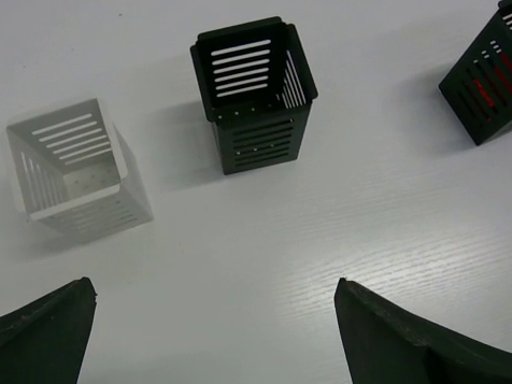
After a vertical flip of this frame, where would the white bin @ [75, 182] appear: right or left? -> left
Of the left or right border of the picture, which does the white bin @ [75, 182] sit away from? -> right
